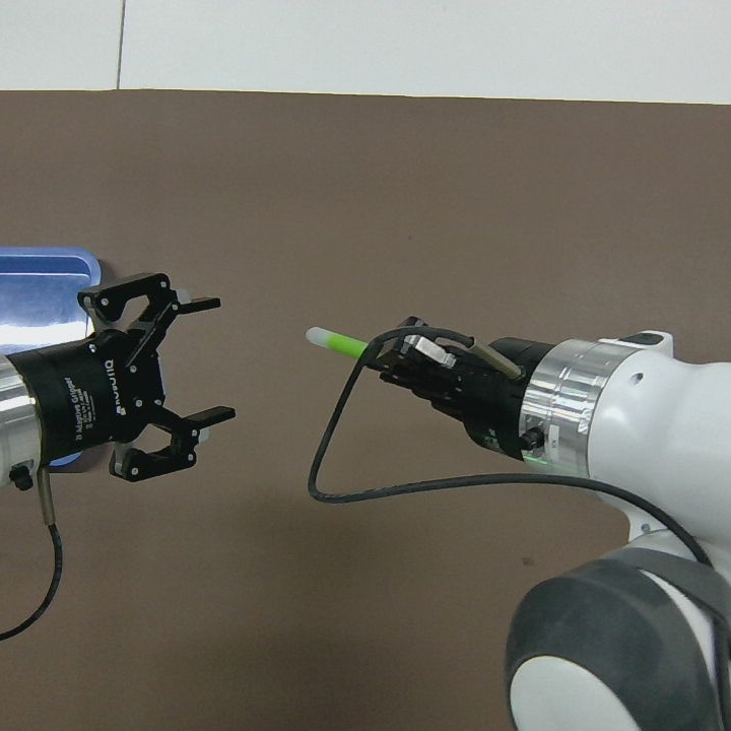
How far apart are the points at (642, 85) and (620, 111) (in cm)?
4.9
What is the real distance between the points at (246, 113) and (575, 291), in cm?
49.5
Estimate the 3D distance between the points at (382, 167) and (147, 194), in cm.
30.9
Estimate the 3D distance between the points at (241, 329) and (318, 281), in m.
0.116
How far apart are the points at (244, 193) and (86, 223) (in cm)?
20.4
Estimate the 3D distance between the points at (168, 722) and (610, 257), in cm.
78.7
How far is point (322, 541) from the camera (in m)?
0.849
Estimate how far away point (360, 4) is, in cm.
96.1
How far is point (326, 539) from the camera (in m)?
0.850
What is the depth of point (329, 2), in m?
0.961
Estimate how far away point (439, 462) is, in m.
0.860
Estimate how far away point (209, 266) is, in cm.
89.6
